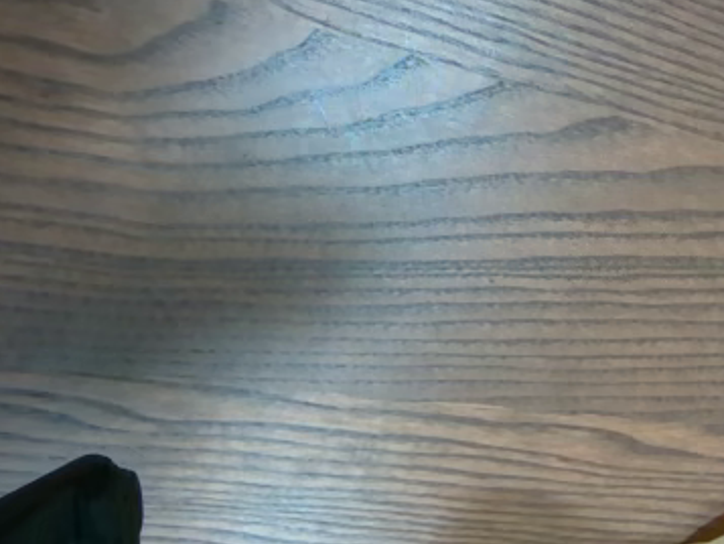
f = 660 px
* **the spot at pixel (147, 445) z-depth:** 229 millimeters
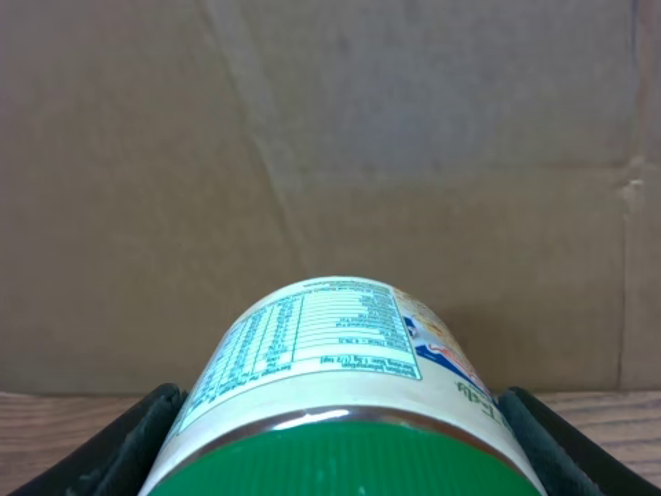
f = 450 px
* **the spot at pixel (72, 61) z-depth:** 202 millimeters
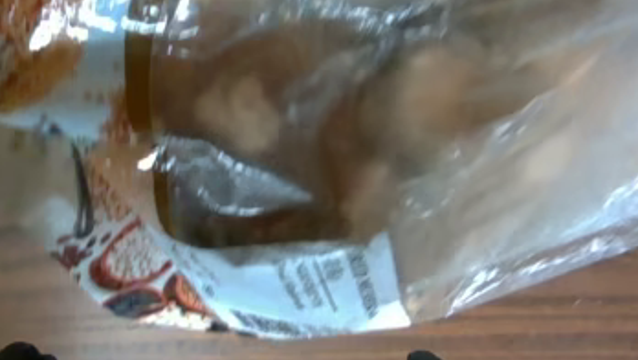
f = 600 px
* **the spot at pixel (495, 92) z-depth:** 90 millimeters
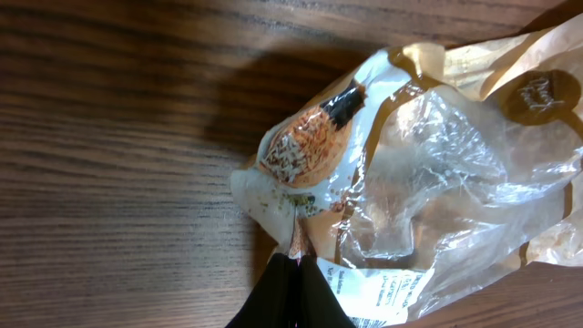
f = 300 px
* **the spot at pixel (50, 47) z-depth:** 83 millimeters
